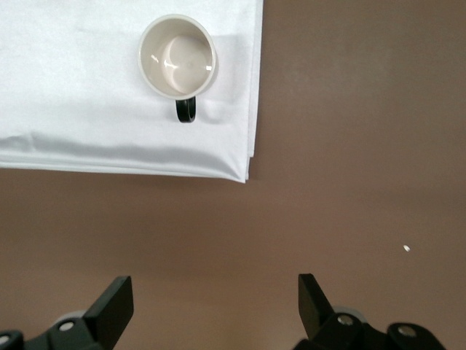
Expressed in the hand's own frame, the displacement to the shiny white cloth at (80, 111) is 227 mm to the left, 128 mm up and 291 mm forward.
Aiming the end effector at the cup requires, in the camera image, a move up.
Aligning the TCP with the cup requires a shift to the left.
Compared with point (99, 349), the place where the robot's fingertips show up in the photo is higher.
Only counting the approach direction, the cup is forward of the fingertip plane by 275 mm.
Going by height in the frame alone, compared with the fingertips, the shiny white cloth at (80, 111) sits higher.
